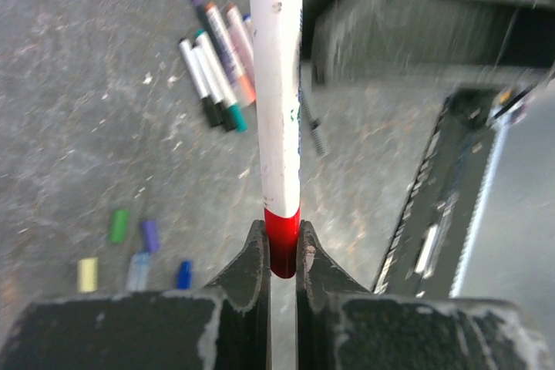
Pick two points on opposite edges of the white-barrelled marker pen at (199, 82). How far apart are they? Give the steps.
Real span ≈ 10.5 cm
Opposite edges: (181, 39), (217, 125)
Apparent span = sqrt((217 - 181)^2 + (125 - 39)^2) = 93 px
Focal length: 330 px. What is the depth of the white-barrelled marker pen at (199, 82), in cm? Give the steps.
Depth = focal length * real span / apparent span = 330 * 10.5 / 93 = 37.3 cm
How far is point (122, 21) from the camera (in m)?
0.35
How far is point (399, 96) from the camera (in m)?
0.48
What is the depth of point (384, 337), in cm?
3.2
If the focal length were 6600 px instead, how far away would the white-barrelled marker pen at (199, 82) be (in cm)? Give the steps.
Depth = focal length * real span / apparent span = 6600 * 10.5 / 93 = 745.2 cm
